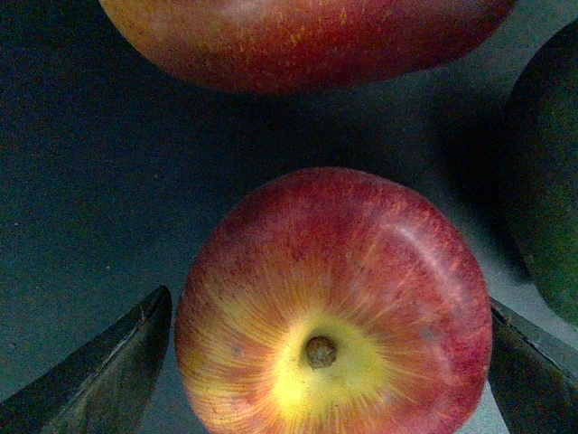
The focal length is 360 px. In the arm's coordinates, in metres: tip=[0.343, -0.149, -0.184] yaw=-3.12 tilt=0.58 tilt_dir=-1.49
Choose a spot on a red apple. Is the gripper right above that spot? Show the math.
Red apple: at (362, 261)
Going straight down, the gripper lands at: (317, 302)
Offset right in the image ≈ 0.007 m
Offset up in the image ≈ 0.013 m
Image right, in the arm's axes = (cos(yaw), sin(yaw)) = (cos(-3.12), sin(-3.12)) = (-1.000, -0.022)
Image up, in the arm's axes = (-sin(yaw), cos(yaw)) = (0.022, -1.000)
Move = offset right * image right + offset up * image up = 0.007 * (-1.000, -0.022) + 0.013 * (0.022, -1.000) = (-0.007, -0.013) m
Target = tip + move = (0.343, -0.149) + (-0.007, -0.013) = (0.336, -0.162) m
Distance to move = sqrt((-0.007)^2 + (-0.013)^2) = 0.015 m
Lined up (within 0.02 m)? 0.015 < 0.02, so yes
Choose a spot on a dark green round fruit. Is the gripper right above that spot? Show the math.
Dark green round fruit: at (551, 181)
Going straight down, the gripper lands at: (317, 302)
Offset right in the image ≈ 0.055 m
Offset up in the image ≈ 0.033 m
Image right, in the arm's axes = (cos(yaw), sin(yaw)) = (cos(-3.12), sin(-3.12)) = (-1.000, -0.022)
Image up, in the arm's axes = (-sin(yaw), cos(yaw)) = (0.022, -1.000)
Move = offset right * image right + offset up * image up = 0.055 * (-1.000, -0.022) + 0.033 * (0.022, -1.000) = (-0.054, -0.034) m
Target = tip + move = (0.343, -0.149) + (-0.054, -0.034) = (0.289, -0.183) m
Distance to move = sqrt((-0.054)^2 + (-0.034)^2) = 0.064 m
Lined up (within 0.02 m)? 0.064 >= 0.02, so no
